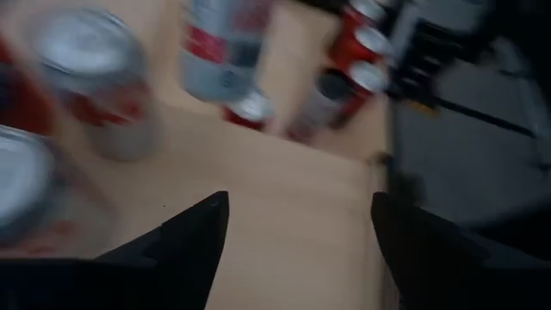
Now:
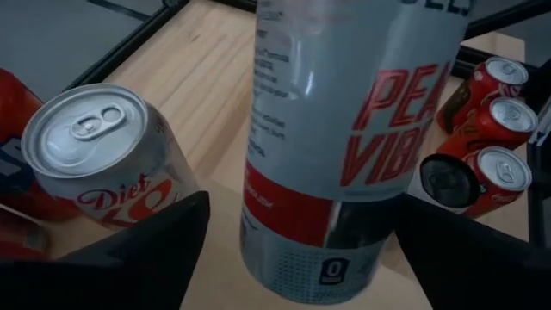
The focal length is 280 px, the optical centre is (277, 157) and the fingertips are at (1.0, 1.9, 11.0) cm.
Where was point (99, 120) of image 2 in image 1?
[97, 37]
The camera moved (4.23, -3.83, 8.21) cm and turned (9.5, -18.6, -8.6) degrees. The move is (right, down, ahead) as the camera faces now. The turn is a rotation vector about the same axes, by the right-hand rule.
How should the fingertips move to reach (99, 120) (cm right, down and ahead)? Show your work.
Match in image 1: (97, 37)
Lens distortion: small
Without the rotation = (97, 37) rotated by (-9.5, 18.6, 8.6) degrees = (225, 85)
Shift in x = 225 - 99 = 126 px
Pixels from centre = 225 - 277 = -52 px
Depth = (focal length · move right - pixels from centre · move ahead) / shift = (280 · 4.23 - (-52) · 8.21) / 126 = (1184.4 - (-426.92)) / 126 = 1611.32 / 126 = 12.8 cm
Right of the camera = (x - centre x) · depth / focal length = (99 - 277) · 12.8 / 280 = -8.1 cm
Down from the camera = (y - centre y) · depth / focal length = (120 - 157) · 12.8 / 280 = -1.7 cm
From the fingertips = (right, down, depth) - fingertips = (-8.1, -1.7, 12.8) - (1.0, 1.9, 11.0) = (-9.1, -3.6, 1.8) cm
Between the fingers? no
